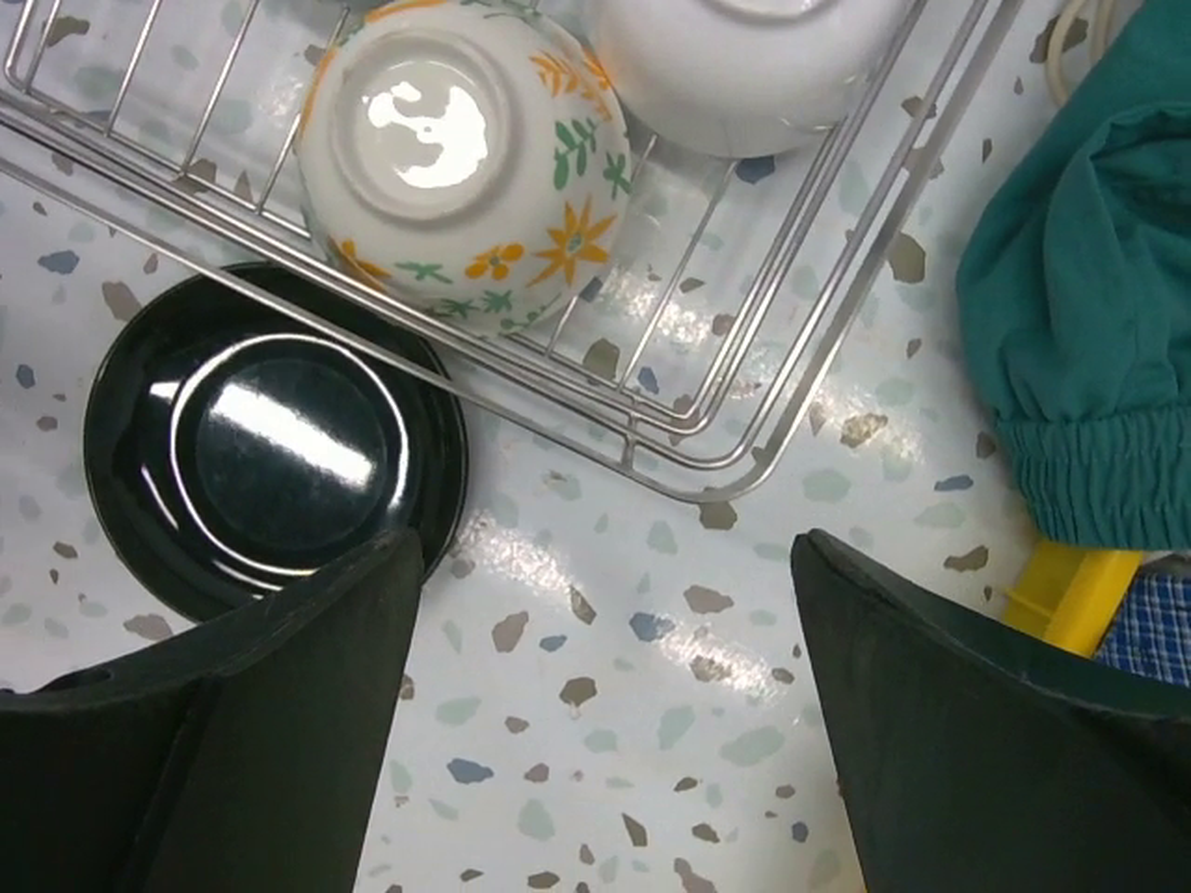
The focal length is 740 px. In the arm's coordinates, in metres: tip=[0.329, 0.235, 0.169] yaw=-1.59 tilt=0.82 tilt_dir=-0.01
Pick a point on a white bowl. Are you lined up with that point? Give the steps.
White bowl: pixel (466, 162)
Spot straight below the gripper: (608, 480)
Offset right in the picture ≈ -0.042 m
Offset up in the picture ≈ 0.101 m
Picture right, in the arm's axes = (cos(yaw), sin(yaw)) = (cos(-1.59), sin(-1.59)) = (-0.019, -1.000)
Picture up, in the arm's axes = (-sin(yaw), cos(yaw)) = (1.000, -0.019)
Move = offset right · picture right + offset up · picture up = -0.042 · (-0.019, -1.000) + 0.101 · (1.000, -0.019) = (0.102, 0.040) m
Target = tip + move = (0.329, 0.235) + (0.102, 0.040) = (0.431, 0.275) m
Distance to move = √(0.102² + 0.040²) = 0.110 m
Lined up (within 0.02 m)? 0.110 ≥ 0.02, so no
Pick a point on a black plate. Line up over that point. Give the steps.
Black plate: pixel (254, 447)
Spot straight below the gripper: (608, 480)
Offset right in the picture ≈ -0.146 m
Offset up in the picture ≈ 0.013 m
Picture right, in the arm's axes = (cos(yaw), sin(yaw)) = (cos(-1.59), sin(-1.59)) = (-0.019, -1.000)
Picture up, in the arm's axes = (-sin(yaw), cos(yaw)) = (1.000, -0.019)
Move = offset right · picture right + offset up · picture up = -0.146 · (-0.019, -1.000) + 0.013 · (1.000, -0.019) = (0.016, 0.146) m
Target = tip + move = (0.329, 0.235) + (0.016, 0.146) = (0.345, 0.381) m
Distance to move = √(0.016² + 0.146²) = 0.147 m
Lined up already (within 0.02 m)? 0.147 ≥ 0.02, so no
